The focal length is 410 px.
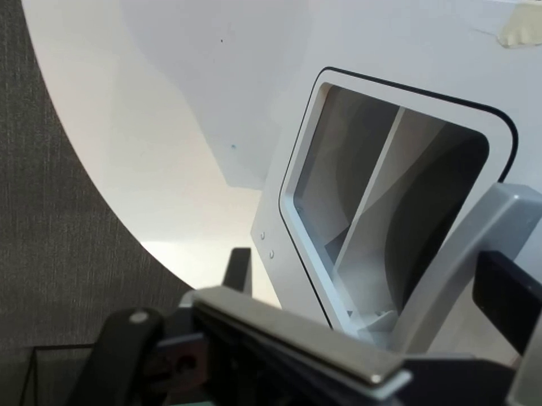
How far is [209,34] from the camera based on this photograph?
15.65 inches

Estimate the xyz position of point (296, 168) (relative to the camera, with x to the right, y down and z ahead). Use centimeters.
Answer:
(2.3, -3.1, 36.5)

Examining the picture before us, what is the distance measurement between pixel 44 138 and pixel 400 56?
3.635ft

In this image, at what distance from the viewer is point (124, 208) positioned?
46.4 cm

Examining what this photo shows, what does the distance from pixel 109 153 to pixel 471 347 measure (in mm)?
375

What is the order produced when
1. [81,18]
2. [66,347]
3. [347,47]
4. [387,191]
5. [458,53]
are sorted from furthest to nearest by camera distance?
[66,347], [81,18], [347,47], [387,191], [458,53]

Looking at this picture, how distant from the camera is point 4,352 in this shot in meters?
1.442

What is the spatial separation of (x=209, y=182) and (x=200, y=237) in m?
0.075

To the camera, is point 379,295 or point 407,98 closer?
point 407,98

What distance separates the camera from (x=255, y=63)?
42.1 centimetres

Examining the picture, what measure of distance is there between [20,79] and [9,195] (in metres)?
0.333

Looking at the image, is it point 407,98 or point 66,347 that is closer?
point 407,98

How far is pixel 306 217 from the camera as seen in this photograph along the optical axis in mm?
368

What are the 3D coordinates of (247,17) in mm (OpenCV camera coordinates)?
(-23, -178, 398)

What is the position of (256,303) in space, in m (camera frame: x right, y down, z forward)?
(-0.004, 0.026, 0.107)

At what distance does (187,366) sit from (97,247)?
1.319m

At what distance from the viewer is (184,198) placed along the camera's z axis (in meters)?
0.476

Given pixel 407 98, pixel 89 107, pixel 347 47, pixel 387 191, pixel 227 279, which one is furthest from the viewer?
pixel 89 107

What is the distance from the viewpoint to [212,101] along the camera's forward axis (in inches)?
16.89

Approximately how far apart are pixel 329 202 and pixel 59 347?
1.456 metres

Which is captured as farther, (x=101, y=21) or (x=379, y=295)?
(x=101, y=21)

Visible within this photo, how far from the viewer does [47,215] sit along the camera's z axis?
1229mm

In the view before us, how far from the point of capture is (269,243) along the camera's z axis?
40.3 cm
